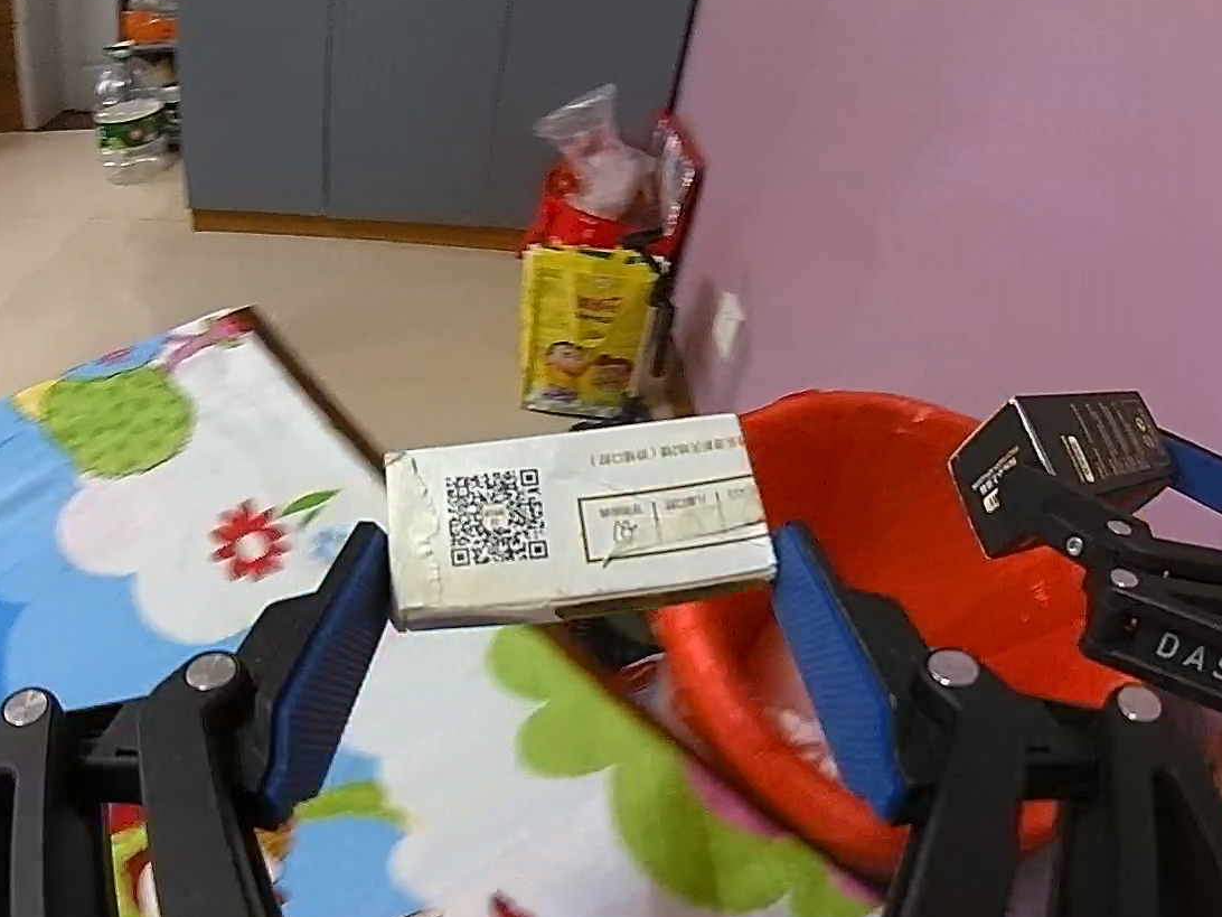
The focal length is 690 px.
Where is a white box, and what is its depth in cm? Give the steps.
Location: (574, 533)
Edge pixels: (390, 547), (761, 504)
Apparent span = √((761 - 390)² + (547 - 504)²) = 373 px
Real span ≈ 6.5 cm
Depth = focal length · real span / apparent span = 690 · 6.5 / 373 = 12.0 cm
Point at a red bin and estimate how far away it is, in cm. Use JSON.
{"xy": [876, 454], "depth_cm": 37.6}
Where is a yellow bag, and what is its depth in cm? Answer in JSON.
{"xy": [586, 324], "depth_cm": 116.1}
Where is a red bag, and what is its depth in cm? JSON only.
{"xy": [619, 184], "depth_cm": 147.8}
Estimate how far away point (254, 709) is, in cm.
6.9
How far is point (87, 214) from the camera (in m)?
1.64
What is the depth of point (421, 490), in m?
0.12
